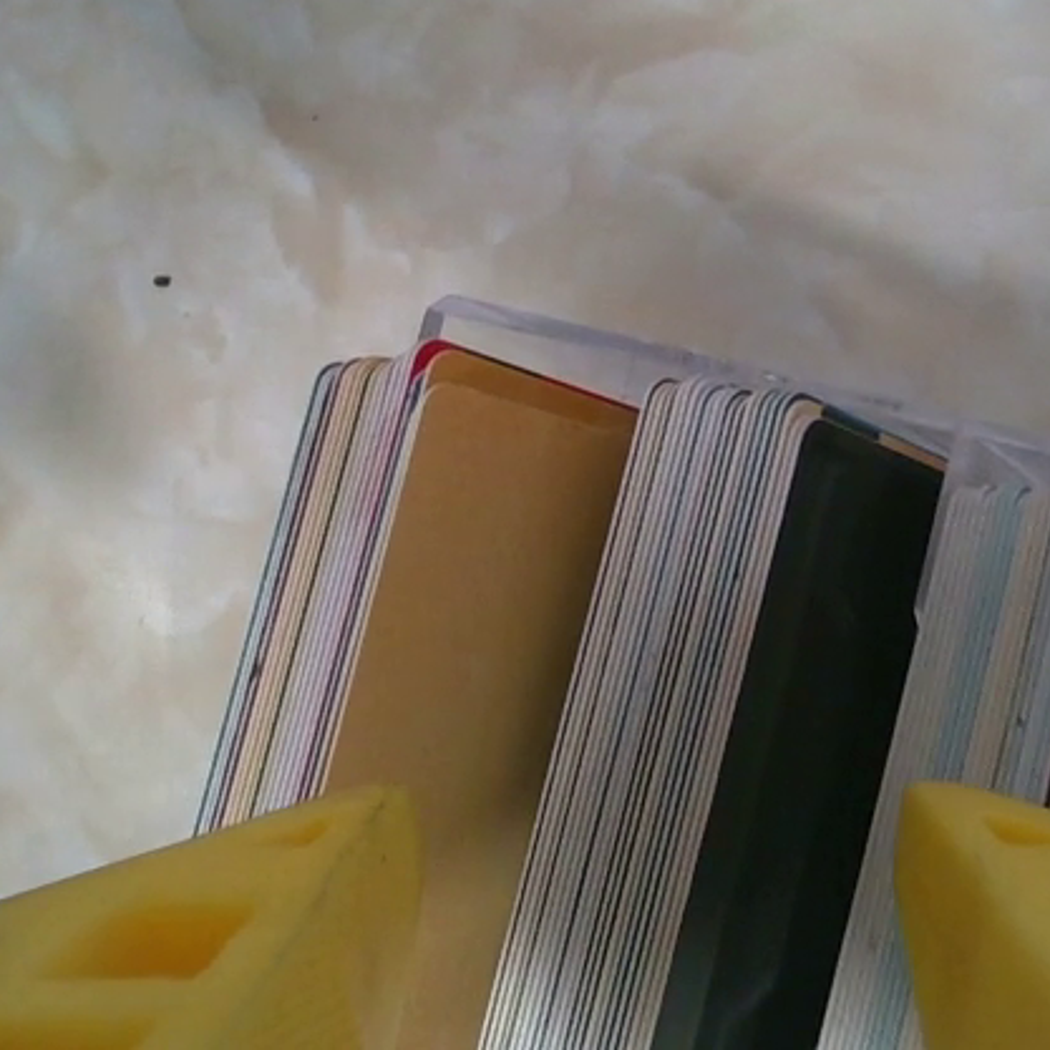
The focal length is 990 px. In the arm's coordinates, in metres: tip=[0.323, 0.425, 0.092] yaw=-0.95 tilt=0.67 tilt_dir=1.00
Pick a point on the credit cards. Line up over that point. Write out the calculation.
Credit cards: at (726, 650)
Going straight down, the gripper lands at: (687, 809)
Offset right in the image ≈ 0.004 m
Offset up in the image ≈ 0.017 m
Image right, in the arm's axes = (cos(yaw), sin(yaw)) = (cos(-0.95), sin(-0.95)) = (0.582, -0.813)
Image up, in the arm's axes = (-sin(yaw), cos(yaw)) = (0.813, 0.582)
Move = offset right × image right + offset up × image up = 0.004 × (0.582, -0.813) + 0.017 × (0.813, 0.582) = (0.016, 0.007) m
Target = tip + move = (0.323, 0.425) + (0.016, 0.007) = (0.339, 0.432) m
Distance to move = √(0.016² + 0.007²) = 0.017 m
Lined up before the move (within 0.02 m)? 0.017 < 0.02, so yes
